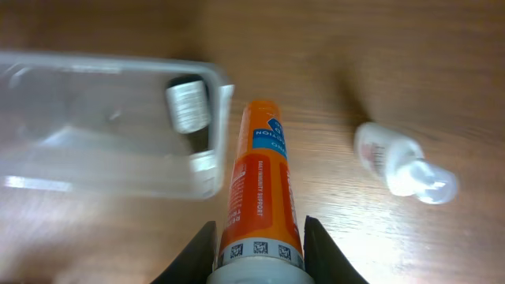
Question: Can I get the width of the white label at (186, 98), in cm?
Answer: Around 4.2cm

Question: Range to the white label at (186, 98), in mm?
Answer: Around 292mm

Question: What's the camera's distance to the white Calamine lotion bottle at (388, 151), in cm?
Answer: Around 25.0cm

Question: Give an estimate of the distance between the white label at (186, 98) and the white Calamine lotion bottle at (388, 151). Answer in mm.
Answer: Around 221mm

